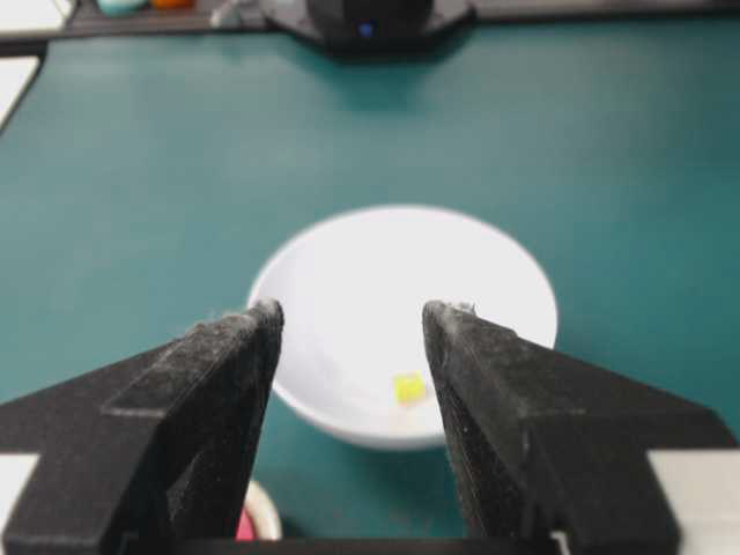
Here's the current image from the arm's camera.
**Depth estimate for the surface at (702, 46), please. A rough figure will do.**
Its depth is about 67 centimeters.

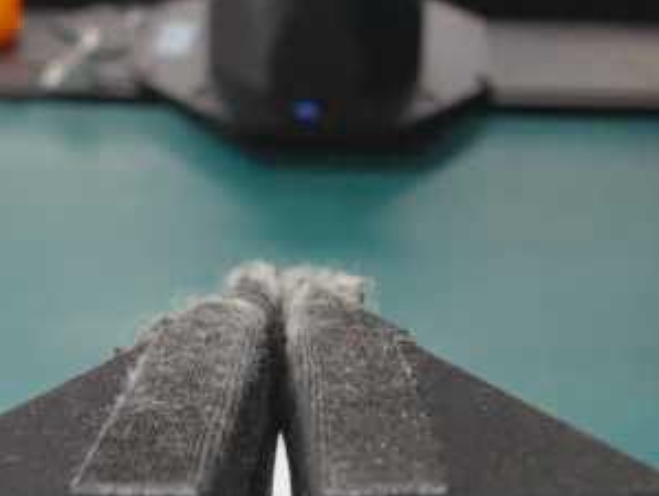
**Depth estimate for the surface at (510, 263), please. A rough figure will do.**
Its depth is about 68 centimeters.

